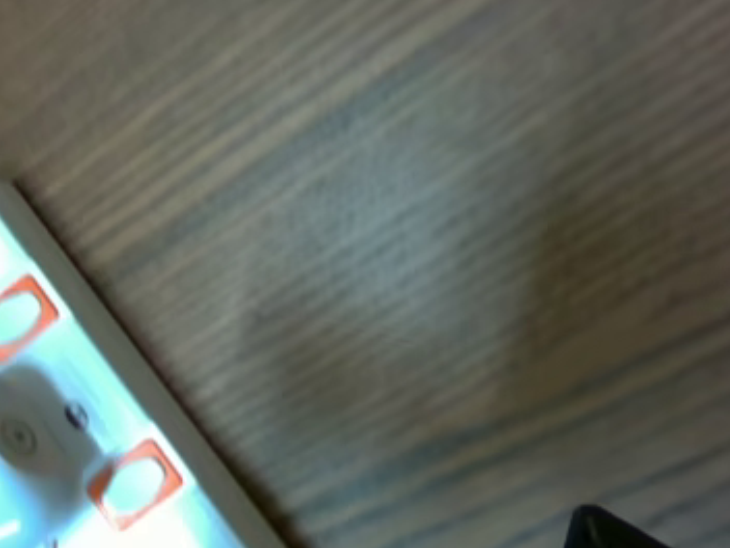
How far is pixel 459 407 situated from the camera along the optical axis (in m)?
0.17

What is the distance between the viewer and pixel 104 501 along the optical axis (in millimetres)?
161

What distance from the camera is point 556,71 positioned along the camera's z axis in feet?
0.54

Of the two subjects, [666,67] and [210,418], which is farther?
[210,418]

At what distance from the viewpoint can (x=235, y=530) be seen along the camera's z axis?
164 mm

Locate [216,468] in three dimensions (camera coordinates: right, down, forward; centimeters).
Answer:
(-4.0, 5.2, 17.5)

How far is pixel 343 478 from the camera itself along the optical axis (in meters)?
0.18

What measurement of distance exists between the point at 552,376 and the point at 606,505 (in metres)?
0.03

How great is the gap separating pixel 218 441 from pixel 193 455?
0.50 inches

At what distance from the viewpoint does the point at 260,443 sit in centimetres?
18.1

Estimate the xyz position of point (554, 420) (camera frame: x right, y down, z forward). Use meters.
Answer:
(0.045, 0.036, 0.169)

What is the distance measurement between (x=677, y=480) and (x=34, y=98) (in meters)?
0.20

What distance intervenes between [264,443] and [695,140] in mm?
128

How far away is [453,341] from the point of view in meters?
0.17

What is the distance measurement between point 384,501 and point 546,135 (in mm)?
100

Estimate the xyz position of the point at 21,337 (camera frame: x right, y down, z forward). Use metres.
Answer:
(-0.089, 0.016, 0.164)

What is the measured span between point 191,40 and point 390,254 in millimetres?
78

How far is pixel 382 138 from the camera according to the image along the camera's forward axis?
17.2 cm

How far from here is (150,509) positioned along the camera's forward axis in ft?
0.53
